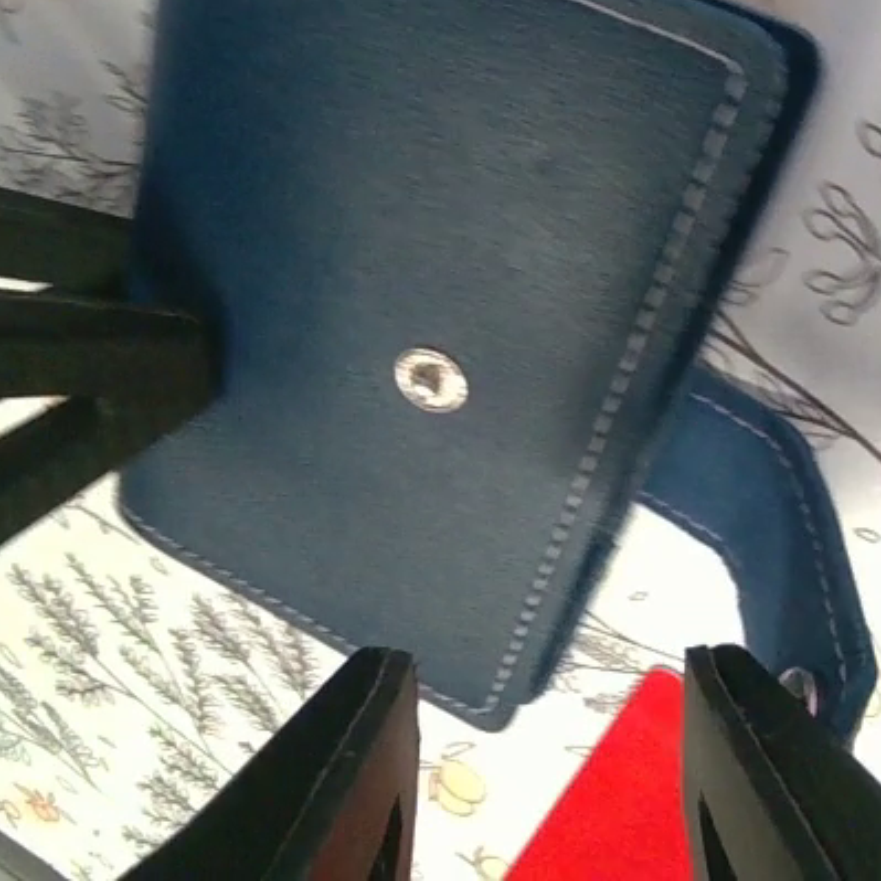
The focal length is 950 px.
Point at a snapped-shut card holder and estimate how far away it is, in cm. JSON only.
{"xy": [471, 120], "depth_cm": 10.3}
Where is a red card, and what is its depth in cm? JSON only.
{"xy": [612, 835], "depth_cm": 15.6}
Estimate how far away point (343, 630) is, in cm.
14.1
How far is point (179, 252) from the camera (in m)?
0.127
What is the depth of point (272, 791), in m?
0.064
